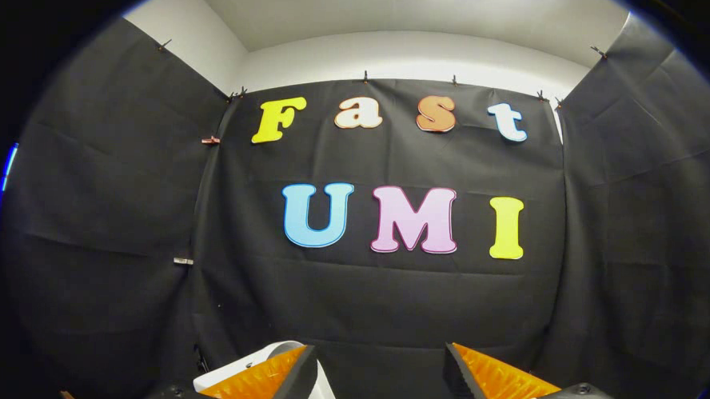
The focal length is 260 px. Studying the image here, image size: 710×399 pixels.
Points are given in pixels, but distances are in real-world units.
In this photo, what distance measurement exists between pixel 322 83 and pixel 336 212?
2.978 feet

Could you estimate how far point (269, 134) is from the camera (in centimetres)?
127.8

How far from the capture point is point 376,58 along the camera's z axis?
1466 millimetres

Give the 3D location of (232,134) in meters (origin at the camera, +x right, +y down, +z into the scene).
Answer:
(-0.673, -0.430, 1.299)

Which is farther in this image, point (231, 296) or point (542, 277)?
point (231, 296)

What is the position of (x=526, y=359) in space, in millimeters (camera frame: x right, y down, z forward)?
(692, 718, 698)

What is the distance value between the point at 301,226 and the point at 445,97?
3.304ft

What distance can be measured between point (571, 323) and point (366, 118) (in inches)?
53.61

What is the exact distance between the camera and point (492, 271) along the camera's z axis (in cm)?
83.7

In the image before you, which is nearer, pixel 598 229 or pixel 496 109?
pixel 598 229

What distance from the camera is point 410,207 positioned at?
992mm

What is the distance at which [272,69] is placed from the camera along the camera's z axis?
1.616 m

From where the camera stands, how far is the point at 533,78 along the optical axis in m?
1.194

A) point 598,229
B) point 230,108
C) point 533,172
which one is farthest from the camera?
point 230,108

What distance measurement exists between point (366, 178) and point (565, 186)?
2.911 feet

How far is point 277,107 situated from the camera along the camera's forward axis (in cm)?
135.0

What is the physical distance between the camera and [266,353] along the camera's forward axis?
0.525 m

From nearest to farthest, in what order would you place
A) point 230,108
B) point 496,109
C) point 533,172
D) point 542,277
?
point 542,277, point 533,172, point 496,109, point 230,108

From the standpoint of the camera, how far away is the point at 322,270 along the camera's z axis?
0.938m

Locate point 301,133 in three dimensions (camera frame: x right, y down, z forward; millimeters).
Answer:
(-266, -373, 1236)

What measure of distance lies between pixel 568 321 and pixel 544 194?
61.0 centimetres

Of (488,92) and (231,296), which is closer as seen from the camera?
(231,296)

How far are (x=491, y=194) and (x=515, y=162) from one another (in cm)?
23.0
